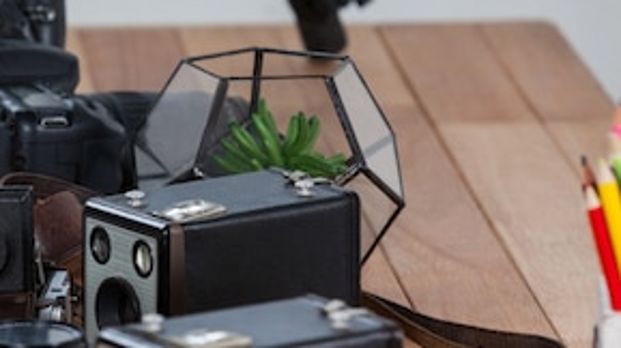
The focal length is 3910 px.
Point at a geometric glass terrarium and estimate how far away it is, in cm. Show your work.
Location: (295, 114)
Opposite edges: (155, 102), (396, 151)
Apparent size = sqrt((396 - 155)**2 + (151 - 102)**2) = 246 px
True size ~ 13.3 cm
Distance = focal length * true size / apparent size = 3910 * 13.3 / 246 = 211.4 cm
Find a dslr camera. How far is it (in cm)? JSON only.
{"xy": [22, 119], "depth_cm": 219.1}
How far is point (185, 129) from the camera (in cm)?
213.8
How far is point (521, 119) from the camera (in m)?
2.564
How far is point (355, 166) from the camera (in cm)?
208.3
